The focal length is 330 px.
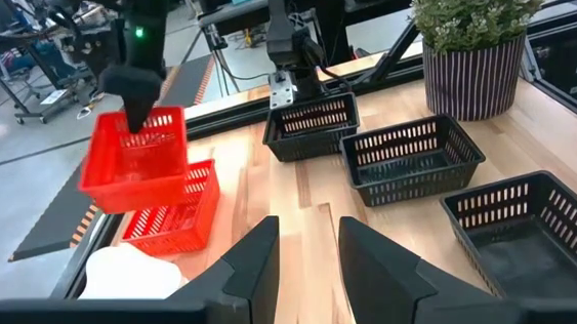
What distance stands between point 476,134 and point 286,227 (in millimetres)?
310

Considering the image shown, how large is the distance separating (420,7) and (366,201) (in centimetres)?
28.0

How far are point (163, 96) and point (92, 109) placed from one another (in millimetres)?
1220

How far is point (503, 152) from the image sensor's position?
1.487 feet

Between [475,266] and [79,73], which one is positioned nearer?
[475,266]

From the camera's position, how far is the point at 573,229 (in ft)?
1.033

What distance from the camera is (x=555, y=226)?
33.5 centimetres

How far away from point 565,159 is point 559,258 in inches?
6.16

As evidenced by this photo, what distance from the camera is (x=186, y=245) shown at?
44.5 cm

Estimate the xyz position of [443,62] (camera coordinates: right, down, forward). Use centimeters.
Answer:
(22.3, -14.4, 48.6)

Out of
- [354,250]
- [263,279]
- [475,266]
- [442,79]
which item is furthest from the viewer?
[442,79]

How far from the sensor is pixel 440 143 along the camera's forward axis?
480mm

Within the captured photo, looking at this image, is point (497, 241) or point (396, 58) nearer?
point (497, 241)

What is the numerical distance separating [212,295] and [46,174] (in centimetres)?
357.8

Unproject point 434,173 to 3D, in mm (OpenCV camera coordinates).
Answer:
(172, 14, 396)

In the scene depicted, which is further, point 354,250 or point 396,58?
point 396,58

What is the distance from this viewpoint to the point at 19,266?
1986mm

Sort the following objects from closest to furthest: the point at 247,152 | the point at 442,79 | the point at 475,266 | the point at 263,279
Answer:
the point at 263,279
the point at 475,266
the point at 442,79
the point at 247,152

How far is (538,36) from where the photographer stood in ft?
2.058

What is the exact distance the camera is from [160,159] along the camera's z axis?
0.443 meters

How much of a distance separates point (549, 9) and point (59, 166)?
3.479 m

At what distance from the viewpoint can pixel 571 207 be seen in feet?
1.030

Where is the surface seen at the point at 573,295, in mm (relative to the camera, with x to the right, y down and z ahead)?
(252, 118, 294)
